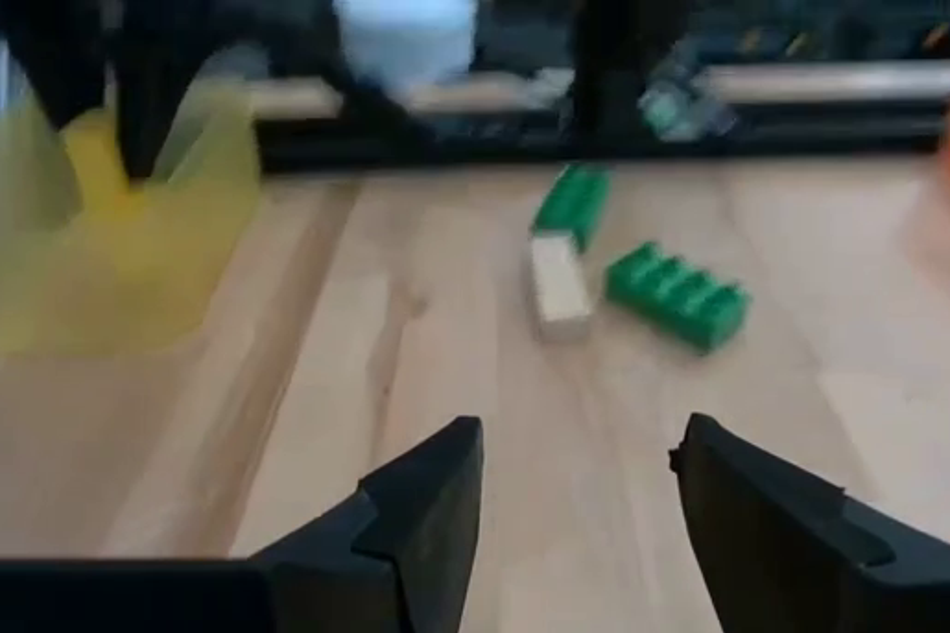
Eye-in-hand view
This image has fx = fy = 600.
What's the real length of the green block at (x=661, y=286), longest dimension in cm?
6.4
